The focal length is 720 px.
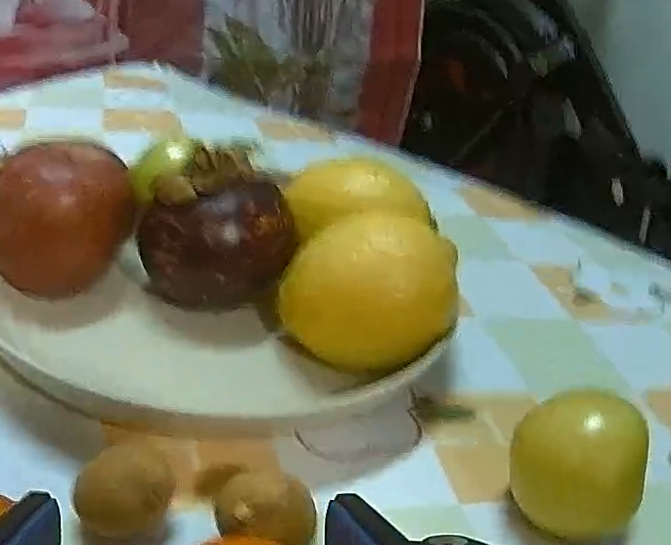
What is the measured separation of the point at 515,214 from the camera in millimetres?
444

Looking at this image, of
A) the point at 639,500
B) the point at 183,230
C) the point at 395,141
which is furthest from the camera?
the point at 395,141

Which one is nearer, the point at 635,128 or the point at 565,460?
the point at 565,460

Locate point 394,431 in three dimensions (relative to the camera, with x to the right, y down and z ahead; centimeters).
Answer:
(2.1, 5.3, 24.4)

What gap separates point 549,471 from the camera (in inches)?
7.81

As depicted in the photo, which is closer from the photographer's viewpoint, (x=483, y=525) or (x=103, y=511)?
(x=103, y=511)

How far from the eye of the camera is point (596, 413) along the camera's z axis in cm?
20.1

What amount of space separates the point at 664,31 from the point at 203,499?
127.1cm

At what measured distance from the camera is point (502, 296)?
343 millimetres

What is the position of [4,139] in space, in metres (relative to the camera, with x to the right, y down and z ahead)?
(-0.205, -0.087, 0.422)

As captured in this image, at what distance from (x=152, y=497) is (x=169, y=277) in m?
0.097

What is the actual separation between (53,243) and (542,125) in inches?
39.04

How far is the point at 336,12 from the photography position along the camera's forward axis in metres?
1.062

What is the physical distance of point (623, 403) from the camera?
8.07 inches

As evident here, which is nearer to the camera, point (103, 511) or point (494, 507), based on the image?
point (103, 511)

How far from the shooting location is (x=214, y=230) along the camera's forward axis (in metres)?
0.248

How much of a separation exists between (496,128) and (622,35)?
14.10 inches

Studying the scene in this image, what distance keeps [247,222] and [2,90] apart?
2.419 ft

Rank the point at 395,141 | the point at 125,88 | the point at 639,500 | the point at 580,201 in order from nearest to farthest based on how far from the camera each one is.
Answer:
the point at 639,500 → the point at 125,88 → the point at 580,201 → the point at 395,141

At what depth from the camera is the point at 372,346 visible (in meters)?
0.241

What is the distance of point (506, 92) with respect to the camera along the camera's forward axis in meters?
1.131

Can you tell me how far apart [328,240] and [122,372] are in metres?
0.083

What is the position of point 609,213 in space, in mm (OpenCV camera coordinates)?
(414, -91, 1039)
